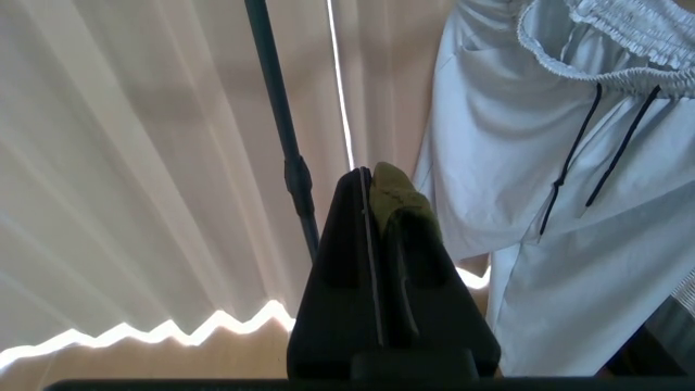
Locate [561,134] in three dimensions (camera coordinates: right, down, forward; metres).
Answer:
(0.282, -0.078, 0.459)

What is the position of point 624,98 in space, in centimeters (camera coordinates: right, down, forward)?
(28.8, -9.8, 36.3)

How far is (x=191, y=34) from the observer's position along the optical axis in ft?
1.971

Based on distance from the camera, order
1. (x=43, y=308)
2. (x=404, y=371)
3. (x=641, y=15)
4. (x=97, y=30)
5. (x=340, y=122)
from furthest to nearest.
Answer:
1. (x=43, y=308)
2. (x=340, y=122)
3. (x=97, y=30)
4. (x=641, y=15)
5. (x=404, y=371)

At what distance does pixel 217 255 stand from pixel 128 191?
0.986ft

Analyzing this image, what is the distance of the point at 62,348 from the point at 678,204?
5.549ft

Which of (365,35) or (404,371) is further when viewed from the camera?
(365,35)

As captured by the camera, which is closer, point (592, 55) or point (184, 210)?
point (592, 55)

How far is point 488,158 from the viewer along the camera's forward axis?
0.585 metres

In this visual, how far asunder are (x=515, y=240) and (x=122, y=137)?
0.769 meters

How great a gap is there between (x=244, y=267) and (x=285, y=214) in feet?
0.953

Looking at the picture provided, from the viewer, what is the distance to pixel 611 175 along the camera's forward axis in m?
0.399

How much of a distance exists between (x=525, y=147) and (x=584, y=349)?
13.43 inches

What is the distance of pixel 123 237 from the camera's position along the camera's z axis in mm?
908

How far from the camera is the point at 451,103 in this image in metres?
0.599

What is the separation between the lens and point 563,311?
591mm

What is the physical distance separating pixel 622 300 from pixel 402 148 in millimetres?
504

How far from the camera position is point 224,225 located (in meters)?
0.941

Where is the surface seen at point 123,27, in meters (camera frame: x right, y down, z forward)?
(-0.363, -0.275, 0.587)

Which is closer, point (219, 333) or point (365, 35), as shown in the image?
point (365, 35)

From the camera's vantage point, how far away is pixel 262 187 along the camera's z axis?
825 millimetres

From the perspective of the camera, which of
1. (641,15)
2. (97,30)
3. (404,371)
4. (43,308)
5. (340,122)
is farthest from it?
(43,308)

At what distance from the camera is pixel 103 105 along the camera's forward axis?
0.674 m
